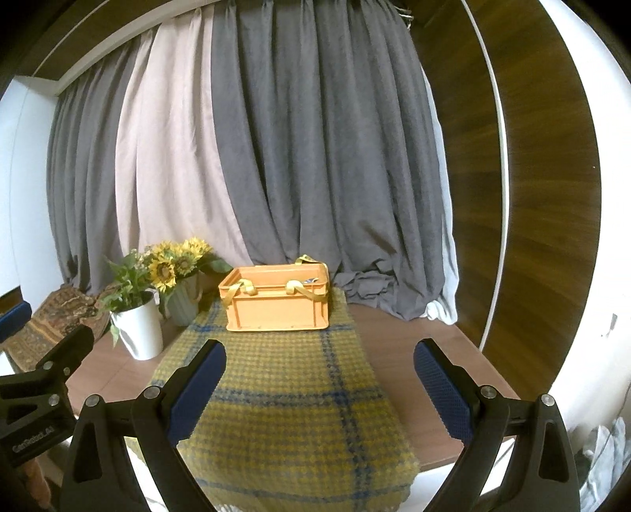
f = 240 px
If someone blew on the white cloth seen at (172, 192) from the side facing the middle of the photo, which way would it drift in the image, right or left?
left
Sorting detections by x ascending, would the white cloth seen at (172, 192) come before or after an object sitting exactly at the image centre?
before
